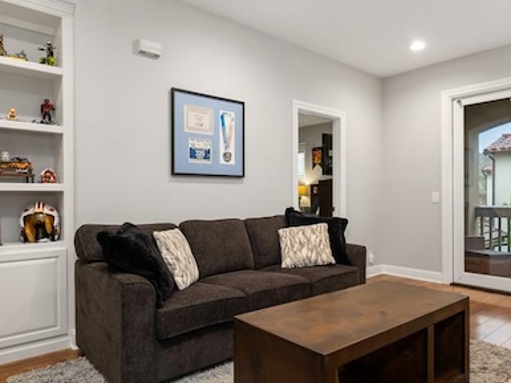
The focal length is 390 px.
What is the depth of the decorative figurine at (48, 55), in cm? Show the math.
Edge pixels: (50, 41), (50, 65)
Actual size: about 17.9 cm
Apparent size = 65 - 41 = 24 px
Distance from the camera = focal length * actual size / apparent size = 390 * 17.9 / 24 = 290.9 cm
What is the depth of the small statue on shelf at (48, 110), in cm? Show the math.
Edge pixels: (47, 97), (47, 123)
Actual size: about 18.7 cm
Apparent size = 123 - 97 = 26 px
Distance from the camera = focal length * actual size / apparent size = 390 * 18.7 / 26 = 280.5 cm
